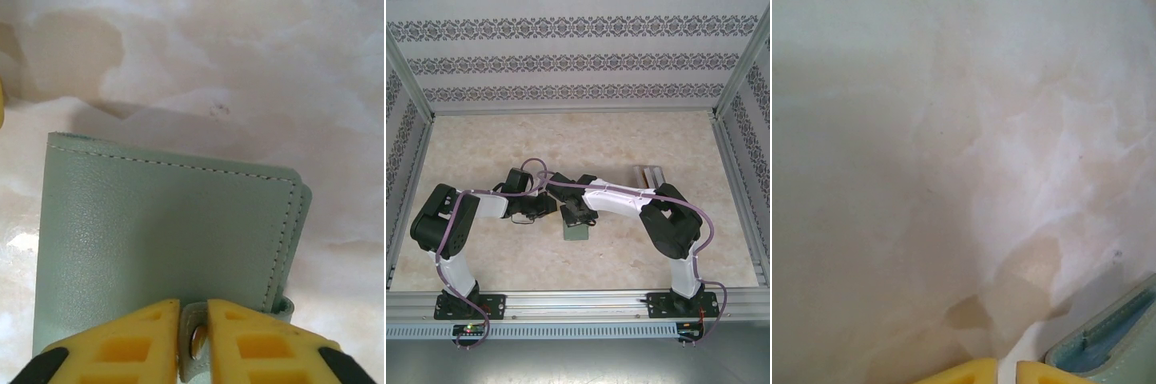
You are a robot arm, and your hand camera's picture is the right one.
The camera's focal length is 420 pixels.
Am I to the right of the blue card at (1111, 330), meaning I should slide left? no
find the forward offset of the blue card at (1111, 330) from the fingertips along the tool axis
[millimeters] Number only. 35
